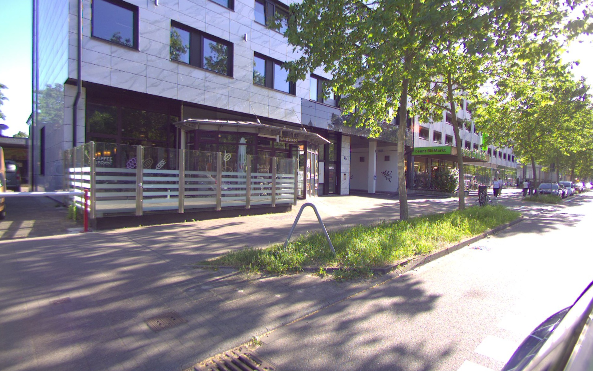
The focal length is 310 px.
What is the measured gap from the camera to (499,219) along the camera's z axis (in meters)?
10.2

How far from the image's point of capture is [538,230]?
928cm

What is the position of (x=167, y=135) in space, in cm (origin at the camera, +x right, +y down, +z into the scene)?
(-659, -233, 1612)

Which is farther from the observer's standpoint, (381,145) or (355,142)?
(355,142)

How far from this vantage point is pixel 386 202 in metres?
16.2

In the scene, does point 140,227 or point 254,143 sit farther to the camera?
point 254,143

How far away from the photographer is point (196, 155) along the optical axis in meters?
13.3

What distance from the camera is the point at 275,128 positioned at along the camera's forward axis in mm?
14554

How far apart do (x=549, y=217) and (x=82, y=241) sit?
16.3 m

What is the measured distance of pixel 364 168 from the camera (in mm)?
30798

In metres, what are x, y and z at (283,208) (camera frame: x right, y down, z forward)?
(-0.36, 1.00, 12.06)

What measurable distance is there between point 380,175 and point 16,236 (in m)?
27.2

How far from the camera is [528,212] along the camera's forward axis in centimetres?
1435

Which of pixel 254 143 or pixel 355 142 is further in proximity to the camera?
pixel 355 142

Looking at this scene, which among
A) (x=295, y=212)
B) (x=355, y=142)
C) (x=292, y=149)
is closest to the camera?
(x=295, y=212)

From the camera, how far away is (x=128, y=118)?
13365 millimetres

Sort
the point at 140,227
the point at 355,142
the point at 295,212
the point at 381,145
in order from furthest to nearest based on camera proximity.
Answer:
the point at 355,142, the point at 381,145, the point at 295,212, the point at 140,227

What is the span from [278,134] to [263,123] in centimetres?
89

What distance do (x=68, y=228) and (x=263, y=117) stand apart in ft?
36.8

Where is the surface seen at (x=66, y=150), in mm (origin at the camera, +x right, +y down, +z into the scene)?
(-7556, -1003, 10259)

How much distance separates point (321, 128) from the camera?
66.1 feet

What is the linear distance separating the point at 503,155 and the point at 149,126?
223 feet

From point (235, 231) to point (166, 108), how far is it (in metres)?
8.30
